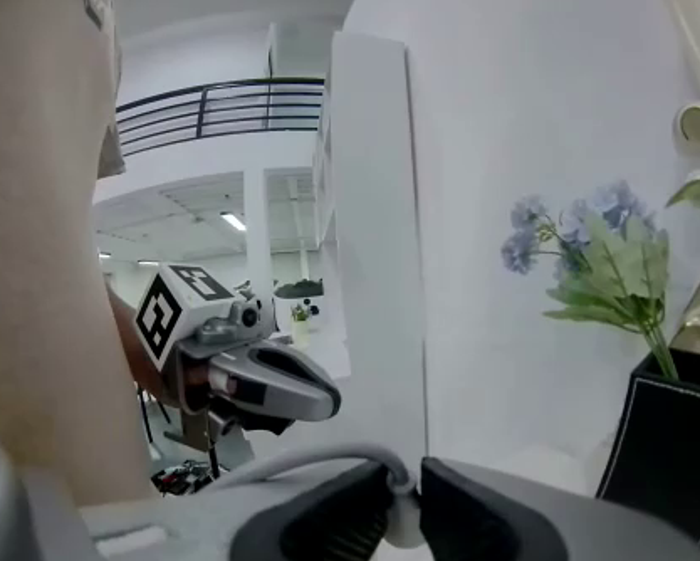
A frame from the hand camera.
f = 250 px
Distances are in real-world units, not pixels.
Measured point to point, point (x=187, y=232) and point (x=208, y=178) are 5.2 ft apart.
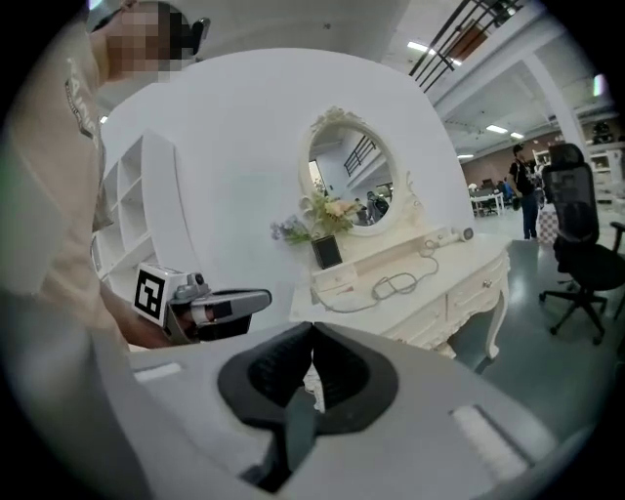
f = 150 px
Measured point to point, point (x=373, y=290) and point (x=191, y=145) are 4.1 ft apart.
